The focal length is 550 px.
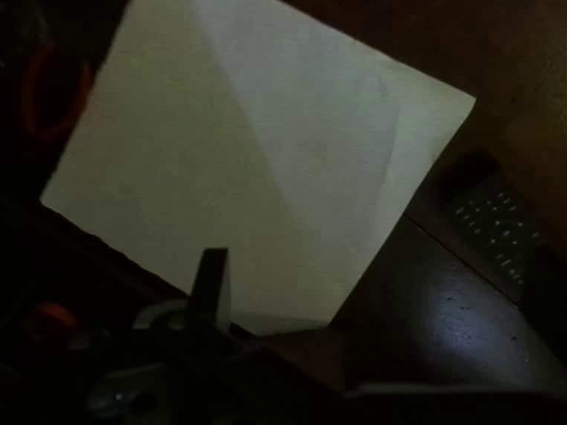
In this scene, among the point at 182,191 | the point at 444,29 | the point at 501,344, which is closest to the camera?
the point at 444,29

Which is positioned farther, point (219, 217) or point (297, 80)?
point (219, 217)

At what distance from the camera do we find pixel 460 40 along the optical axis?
1.256 feet

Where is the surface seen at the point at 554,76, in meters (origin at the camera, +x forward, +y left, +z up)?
(0.390, -0.193, 0.097)

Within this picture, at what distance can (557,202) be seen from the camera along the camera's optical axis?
1.447 feet

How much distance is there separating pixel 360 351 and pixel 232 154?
24.2 cm

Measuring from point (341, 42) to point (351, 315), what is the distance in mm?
258

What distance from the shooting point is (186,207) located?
0.475m

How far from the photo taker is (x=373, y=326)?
0.528 metres

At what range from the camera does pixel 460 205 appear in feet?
1.453

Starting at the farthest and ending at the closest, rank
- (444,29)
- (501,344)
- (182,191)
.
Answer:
(501,344)
(182,191)
(444,29)

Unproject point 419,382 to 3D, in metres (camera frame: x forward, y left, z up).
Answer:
(0.560, -0.138, -0.172)

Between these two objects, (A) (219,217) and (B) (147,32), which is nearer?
(B) (147,32)

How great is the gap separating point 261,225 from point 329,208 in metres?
0.062

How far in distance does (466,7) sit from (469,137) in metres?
0.097

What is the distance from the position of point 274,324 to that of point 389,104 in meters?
0.246

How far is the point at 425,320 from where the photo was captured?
51.7cm

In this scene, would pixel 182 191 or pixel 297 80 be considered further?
pixel 182 191

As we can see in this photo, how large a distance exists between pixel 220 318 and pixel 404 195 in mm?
338

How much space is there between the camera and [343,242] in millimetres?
479

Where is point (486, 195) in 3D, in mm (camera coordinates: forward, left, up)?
(434, -161, 14)

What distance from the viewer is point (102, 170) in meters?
0.464

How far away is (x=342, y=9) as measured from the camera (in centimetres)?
37.9
